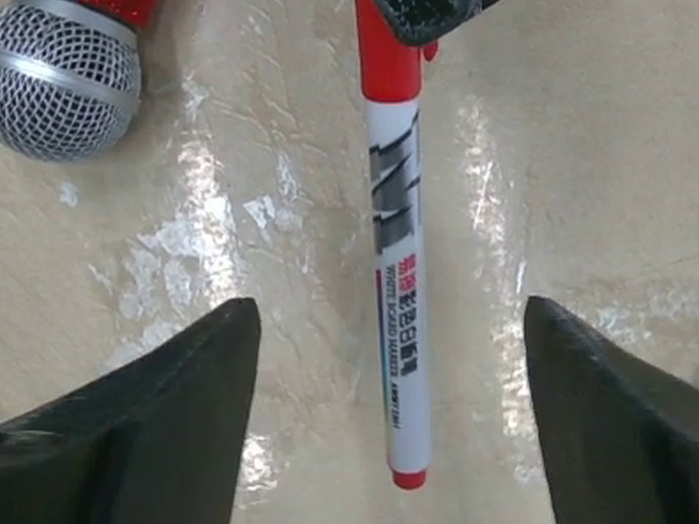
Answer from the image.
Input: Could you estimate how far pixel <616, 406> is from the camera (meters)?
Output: 0.093
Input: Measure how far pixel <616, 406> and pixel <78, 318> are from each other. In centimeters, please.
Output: 21.4
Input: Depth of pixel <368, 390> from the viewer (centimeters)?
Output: 25.7
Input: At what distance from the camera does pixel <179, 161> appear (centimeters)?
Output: 25.2
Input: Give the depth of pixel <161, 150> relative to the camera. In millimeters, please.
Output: 252
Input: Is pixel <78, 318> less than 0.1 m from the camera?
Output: no
